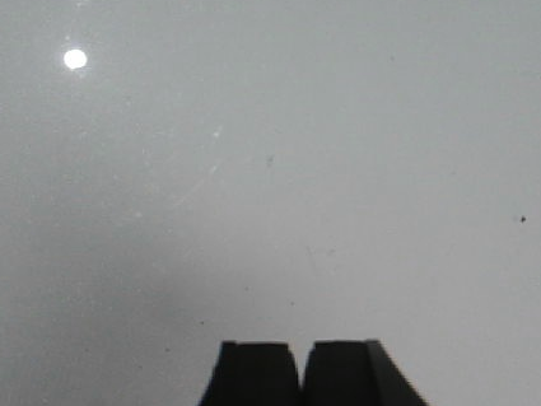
Prompt: Now find how far pixel (157,175) is from pixel (467,320). In cm, please. Number only.
Response: 18.5

Prompt: camera to pixel (157,175) distance pls
In cm, please. Number only.
Response: 34.2

Prompt: i need the depth for pixel (467,320)
In cm, please. Number only.
Response: 33.4

